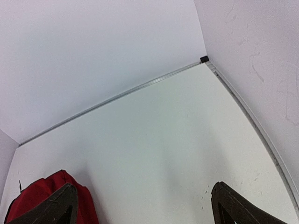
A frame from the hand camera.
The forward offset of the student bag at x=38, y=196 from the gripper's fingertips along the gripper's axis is 8.2 cm.
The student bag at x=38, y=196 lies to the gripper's left.
